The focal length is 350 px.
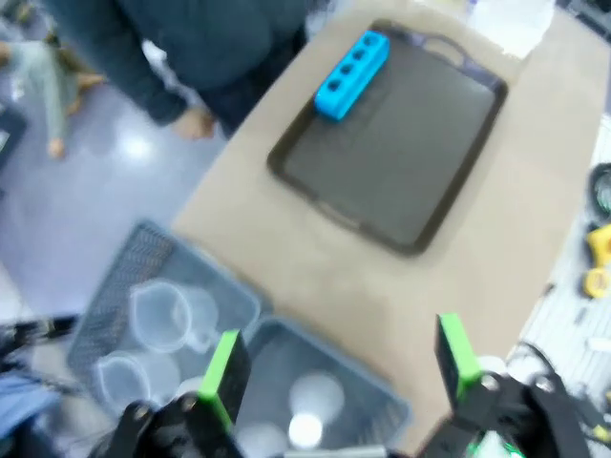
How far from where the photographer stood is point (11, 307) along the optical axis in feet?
5.313

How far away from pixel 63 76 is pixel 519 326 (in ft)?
7.919

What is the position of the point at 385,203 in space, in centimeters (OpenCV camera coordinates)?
(12.2, -4.8, 53.4)

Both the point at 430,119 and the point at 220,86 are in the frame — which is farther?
the point at 220,86

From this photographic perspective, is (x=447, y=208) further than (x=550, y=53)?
No

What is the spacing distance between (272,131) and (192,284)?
0.970 feet

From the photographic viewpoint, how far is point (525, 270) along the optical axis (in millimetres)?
490

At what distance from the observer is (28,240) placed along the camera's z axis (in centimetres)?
167.8

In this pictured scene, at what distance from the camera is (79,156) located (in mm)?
1719

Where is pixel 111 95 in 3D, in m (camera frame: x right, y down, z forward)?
(-1.200, -0.847, 1.768)

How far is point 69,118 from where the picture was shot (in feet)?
5.895

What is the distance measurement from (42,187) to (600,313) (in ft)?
8.726

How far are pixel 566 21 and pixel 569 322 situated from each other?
715mm

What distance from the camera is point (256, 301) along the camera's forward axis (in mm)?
410

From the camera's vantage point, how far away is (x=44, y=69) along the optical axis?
1.422 meters

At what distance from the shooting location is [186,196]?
61.44 inches

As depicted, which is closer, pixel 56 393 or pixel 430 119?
pixel 430 119
